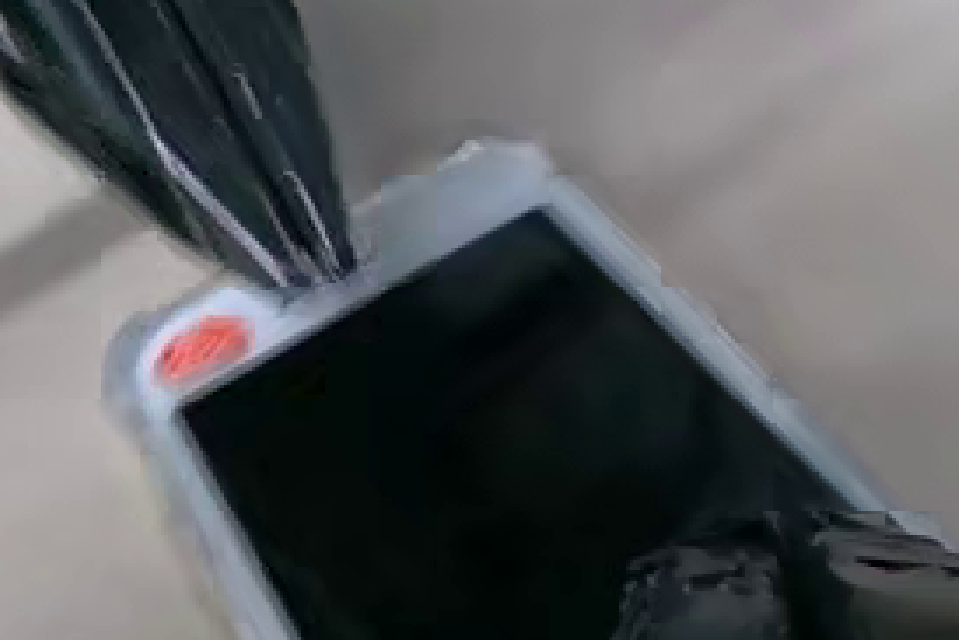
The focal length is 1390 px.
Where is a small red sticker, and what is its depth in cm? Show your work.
Position in the image: (215, 340)
Opposite edges: (154, 372), (247, 325)
Apparent size = √((247 − 154)² + (372 − 325)²) = 104 px
Real size ≈ 1.2 cm
Depth = focal length × real size / apparent size = 1390 × 1.2 / 104 = 16.0 cm
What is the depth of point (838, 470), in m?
0.139
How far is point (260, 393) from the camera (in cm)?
15.4
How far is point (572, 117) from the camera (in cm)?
18.3
